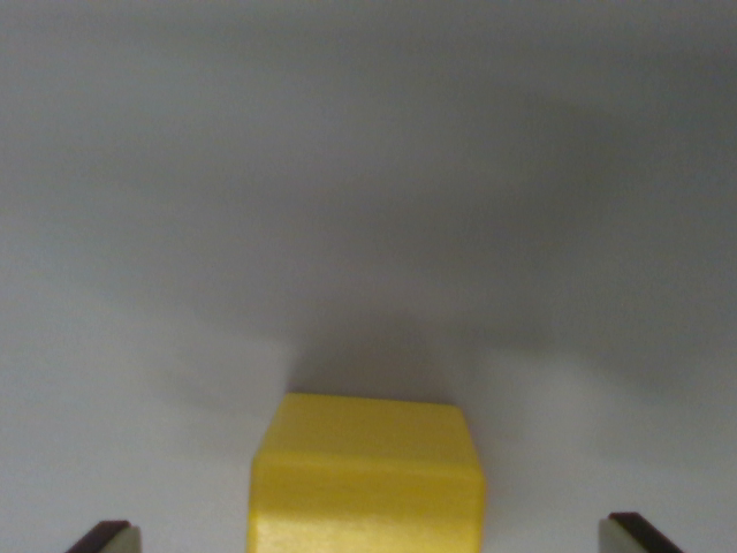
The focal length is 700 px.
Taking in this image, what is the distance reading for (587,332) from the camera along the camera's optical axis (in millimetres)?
167

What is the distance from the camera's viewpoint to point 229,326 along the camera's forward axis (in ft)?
0.551

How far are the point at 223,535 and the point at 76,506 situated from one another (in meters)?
0.037

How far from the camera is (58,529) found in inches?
6.89

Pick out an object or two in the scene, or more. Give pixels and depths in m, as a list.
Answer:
- yellow cube (366, 477): 0.129 m
- plain pale tabletop (369, 138): 0.162 m

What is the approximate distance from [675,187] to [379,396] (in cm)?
8.4

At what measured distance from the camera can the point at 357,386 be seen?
17.0 centimetres

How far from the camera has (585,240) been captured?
0.164 meters

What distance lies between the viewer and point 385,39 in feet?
0.521

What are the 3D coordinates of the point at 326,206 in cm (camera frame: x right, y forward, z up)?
(-1.1, 16.4, 1.8)

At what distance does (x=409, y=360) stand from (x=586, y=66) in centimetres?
7.8

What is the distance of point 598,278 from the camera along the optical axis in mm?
165

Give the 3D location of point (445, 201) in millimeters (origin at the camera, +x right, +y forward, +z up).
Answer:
(17, 163, 19)

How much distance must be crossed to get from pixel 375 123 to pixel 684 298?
83mm

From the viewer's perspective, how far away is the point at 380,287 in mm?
166
